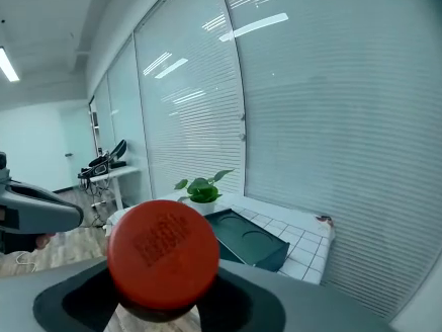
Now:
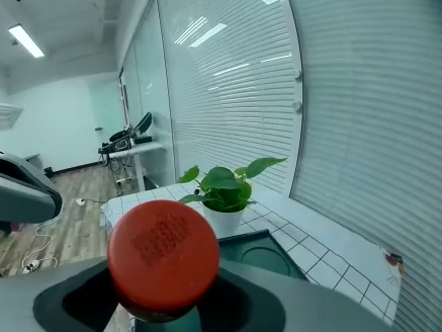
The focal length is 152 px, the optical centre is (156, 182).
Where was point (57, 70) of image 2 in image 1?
[28, 95]
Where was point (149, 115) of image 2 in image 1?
[124, 142]
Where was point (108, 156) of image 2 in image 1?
[89, 180]
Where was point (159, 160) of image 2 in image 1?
[133, 183]
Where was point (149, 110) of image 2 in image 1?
[123, 138]
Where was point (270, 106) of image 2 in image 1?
[224, 137]
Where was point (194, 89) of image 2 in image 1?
[167, 122]
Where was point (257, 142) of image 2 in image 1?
[217, 161]
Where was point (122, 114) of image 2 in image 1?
[92, 140]
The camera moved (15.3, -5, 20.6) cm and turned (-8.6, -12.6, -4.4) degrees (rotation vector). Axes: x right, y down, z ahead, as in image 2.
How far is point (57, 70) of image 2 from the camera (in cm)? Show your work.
Same point in image 1: (28, 95)
Lens distortion: too large to triangulate
Estimated depth ≈ 340.5 cm
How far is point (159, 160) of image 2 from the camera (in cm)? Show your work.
Same point in image 1: (133, 183)
Lens distortion: small
Corrected for the turn = (133, 183) rotated by (8.6, 12.6, 4.4) degrees = (167, 160)
Shift in x = 167 - 159 = 8 px, too small to triangulate
Estimated depth ≈ 215.0 cm
